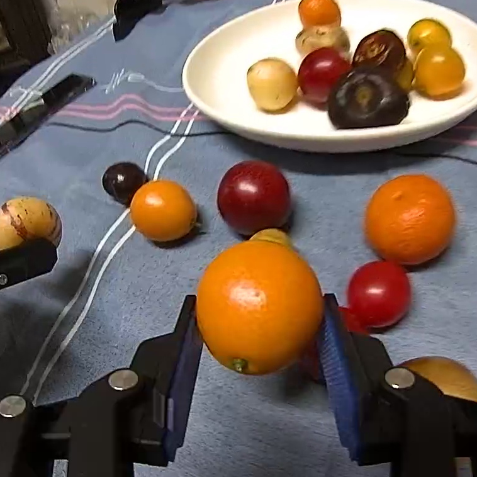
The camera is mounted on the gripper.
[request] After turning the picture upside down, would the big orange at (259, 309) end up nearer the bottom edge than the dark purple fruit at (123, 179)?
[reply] no
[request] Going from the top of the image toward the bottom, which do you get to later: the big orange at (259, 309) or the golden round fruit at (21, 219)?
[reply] the big orange
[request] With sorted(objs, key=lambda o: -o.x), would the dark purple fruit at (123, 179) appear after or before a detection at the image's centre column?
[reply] after
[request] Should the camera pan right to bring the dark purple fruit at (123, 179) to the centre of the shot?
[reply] no
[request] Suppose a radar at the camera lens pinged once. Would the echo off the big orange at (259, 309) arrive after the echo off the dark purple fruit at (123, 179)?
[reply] no
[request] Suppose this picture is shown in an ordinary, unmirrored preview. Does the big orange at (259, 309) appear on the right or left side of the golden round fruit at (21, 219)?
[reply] right
